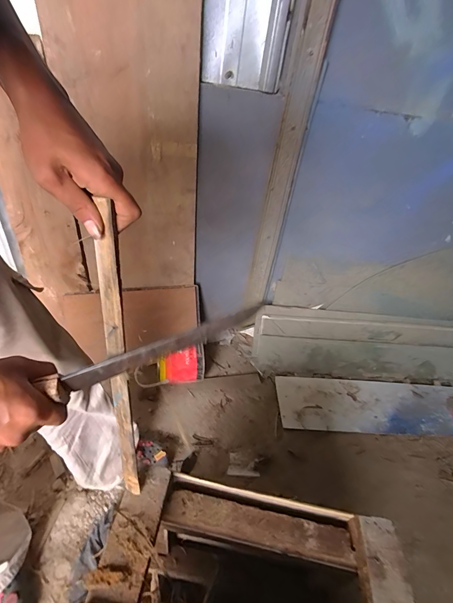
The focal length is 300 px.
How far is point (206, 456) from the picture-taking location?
3.122 ft

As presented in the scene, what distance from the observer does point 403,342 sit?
4.156ft

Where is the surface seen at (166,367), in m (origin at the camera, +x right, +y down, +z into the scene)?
(-0.209, 0.229, 1.054)

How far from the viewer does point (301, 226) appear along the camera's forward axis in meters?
1.353

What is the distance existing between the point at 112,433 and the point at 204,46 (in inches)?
41.29

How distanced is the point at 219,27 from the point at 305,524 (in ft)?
3.696

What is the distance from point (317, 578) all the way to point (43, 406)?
2.448ft

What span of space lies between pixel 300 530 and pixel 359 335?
90.5 centimetres

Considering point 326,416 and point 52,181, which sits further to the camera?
point 326,416

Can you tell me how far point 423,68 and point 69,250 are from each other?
3.750 feet

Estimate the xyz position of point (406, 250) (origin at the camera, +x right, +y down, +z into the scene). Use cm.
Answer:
(68.9, -19.5, 116.0)

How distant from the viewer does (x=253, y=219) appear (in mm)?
1096

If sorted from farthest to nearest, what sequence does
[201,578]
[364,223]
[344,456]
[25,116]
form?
[364,223], [344,456], [201,578], [25,116]

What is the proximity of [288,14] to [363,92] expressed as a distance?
0.304 meters

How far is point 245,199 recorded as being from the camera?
107.6 centimetres

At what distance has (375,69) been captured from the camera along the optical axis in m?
0.843

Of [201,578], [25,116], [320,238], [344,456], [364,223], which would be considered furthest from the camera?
[320,238]

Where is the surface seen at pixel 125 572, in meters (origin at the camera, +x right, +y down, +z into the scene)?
(-0.124, 0.333, 0.374)

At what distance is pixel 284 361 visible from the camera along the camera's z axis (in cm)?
119.6

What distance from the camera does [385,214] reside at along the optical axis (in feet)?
3.697

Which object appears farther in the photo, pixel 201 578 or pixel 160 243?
pixel 160 243

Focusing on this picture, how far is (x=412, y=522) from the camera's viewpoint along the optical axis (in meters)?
0.896

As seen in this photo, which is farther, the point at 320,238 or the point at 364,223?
the point at 320,238
